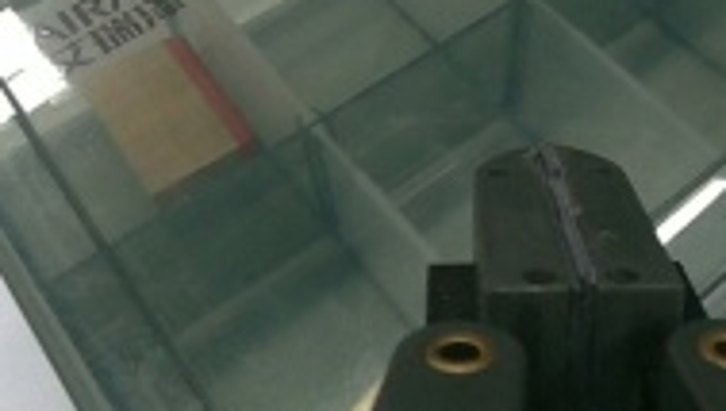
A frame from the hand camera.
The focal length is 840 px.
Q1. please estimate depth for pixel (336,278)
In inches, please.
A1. I'd say 6.8 in.

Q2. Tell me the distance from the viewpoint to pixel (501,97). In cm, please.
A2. The depth is 18.7 cm.

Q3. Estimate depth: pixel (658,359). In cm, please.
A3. It's roughly 7.2 cm from the lens.

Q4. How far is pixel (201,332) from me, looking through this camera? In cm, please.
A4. It's 17.0 cm away.

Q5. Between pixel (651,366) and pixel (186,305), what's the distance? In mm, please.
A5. ~113 mm

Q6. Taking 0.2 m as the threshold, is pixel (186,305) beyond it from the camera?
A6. No.

